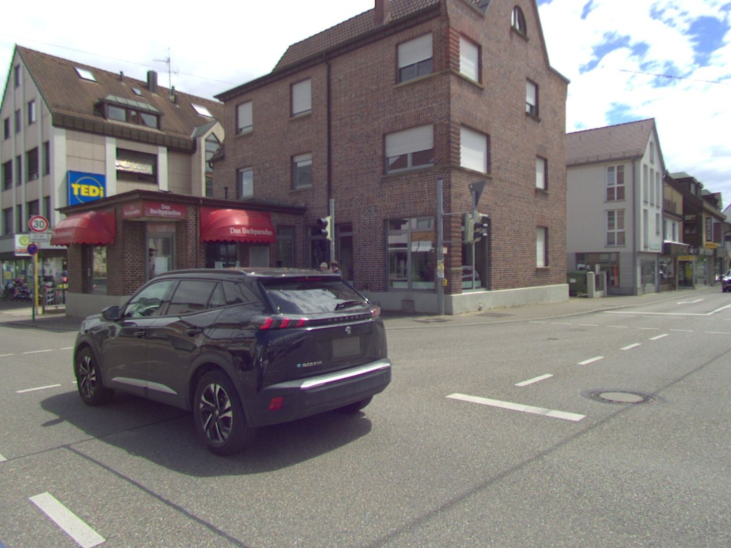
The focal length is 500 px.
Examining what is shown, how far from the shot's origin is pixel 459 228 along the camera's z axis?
52.9 feet

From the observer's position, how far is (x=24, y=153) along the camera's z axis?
30.4 m

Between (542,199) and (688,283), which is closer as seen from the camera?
(542,199)

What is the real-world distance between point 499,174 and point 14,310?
25169 millimetres

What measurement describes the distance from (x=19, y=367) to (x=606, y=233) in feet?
99.7

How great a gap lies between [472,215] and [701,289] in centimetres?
3569

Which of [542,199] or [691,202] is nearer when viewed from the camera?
[542,199]

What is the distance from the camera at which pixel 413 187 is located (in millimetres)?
16575

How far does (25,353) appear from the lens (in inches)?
399

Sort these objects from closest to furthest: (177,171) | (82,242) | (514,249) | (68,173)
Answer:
(82,242) < (514,249) < (68,173) < (177,171)

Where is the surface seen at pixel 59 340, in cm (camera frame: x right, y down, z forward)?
(-774, 163, 1240)

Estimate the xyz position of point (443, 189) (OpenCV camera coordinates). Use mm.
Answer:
(2465, -2629, 15808)

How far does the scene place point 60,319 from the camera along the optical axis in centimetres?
1936

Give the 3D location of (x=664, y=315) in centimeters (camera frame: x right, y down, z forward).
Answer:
(980, 130, 1660)

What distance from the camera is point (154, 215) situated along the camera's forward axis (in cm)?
1551

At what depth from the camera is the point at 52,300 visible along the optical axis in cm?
2679

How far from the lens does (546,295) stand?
2152cm

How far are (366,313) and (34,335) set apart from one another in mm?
13957

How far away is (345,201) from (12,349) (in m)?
11.3

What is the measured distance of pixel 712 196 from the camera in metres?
49.7

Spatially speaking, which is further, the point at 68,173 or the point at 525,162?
the point at 68,173

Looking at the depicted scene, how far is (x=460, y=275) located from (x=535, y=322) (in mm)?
2850

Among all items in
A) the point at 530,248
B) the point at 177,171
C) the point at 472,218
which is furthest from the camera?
the point at 177,171
